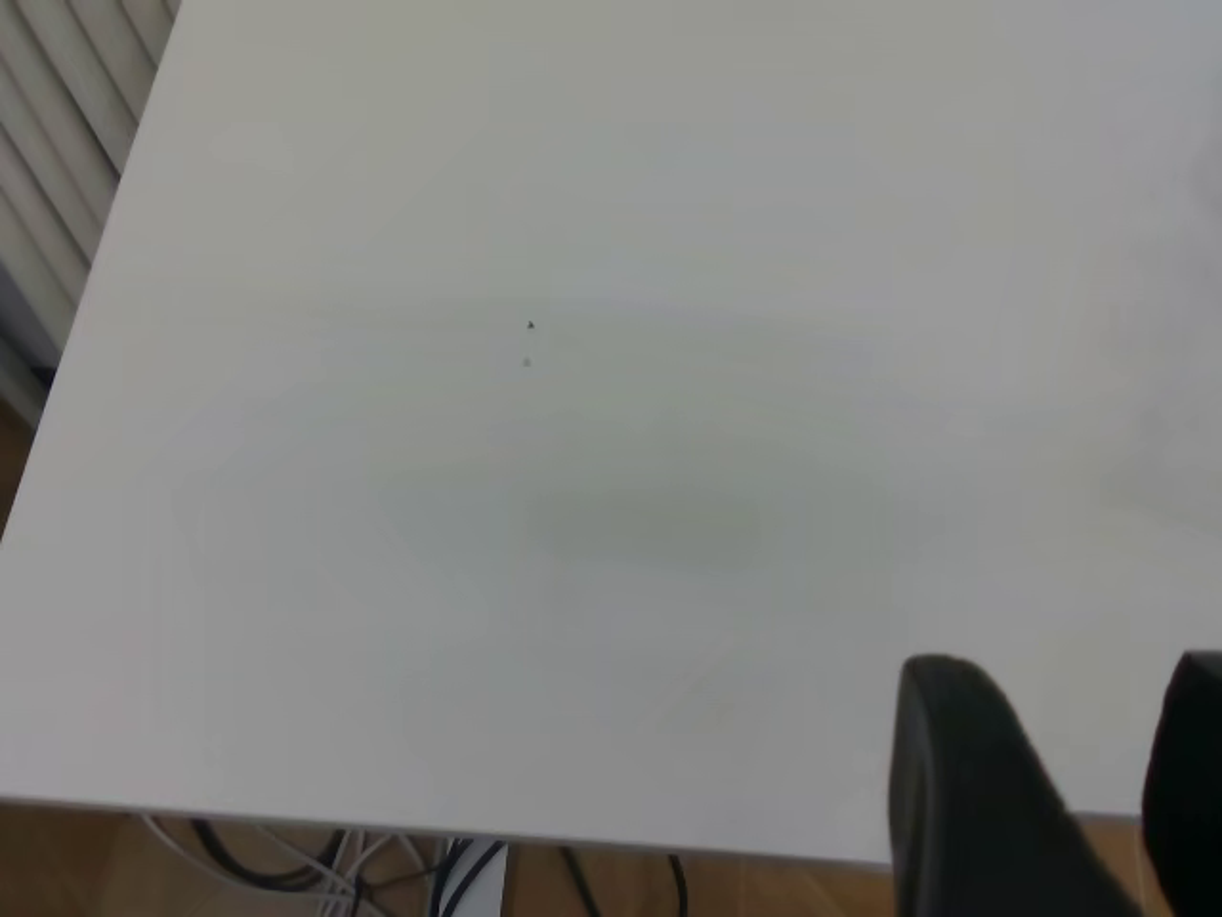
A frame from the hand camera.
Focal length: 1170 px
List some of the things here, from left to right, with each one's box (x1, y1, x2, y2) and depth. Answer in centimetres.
white radiator: [0, 0, 179, 422], 93.3 cm
black cable: [191, 820, 346, 892], 101.3 cm

